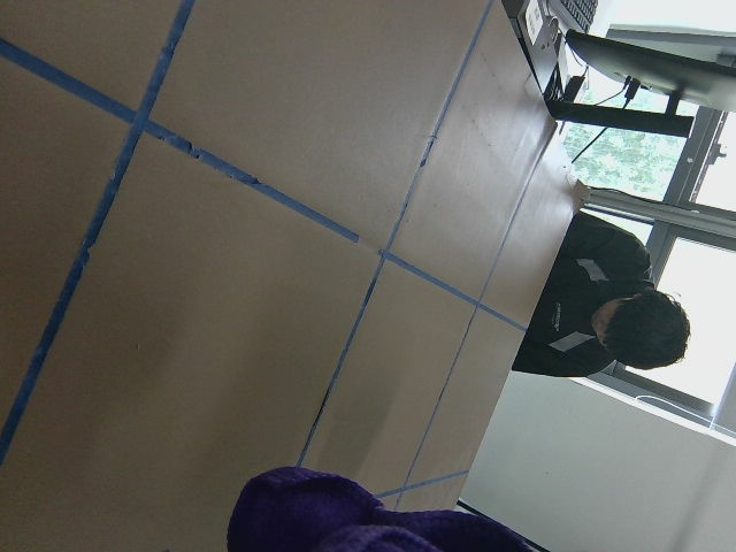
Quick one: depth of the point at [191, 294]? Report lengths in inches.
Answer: 19.1 in
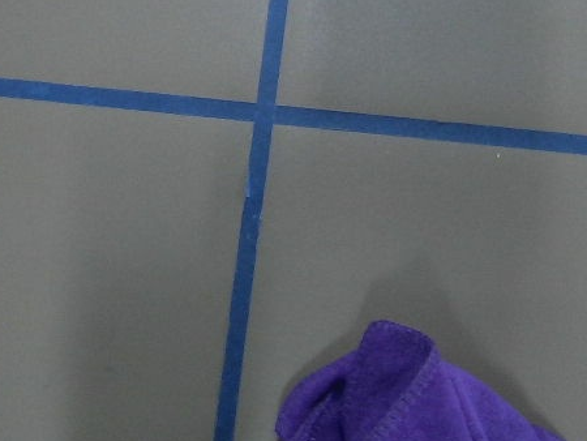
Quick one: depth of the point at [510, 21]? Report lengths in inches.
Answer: 12.1 in
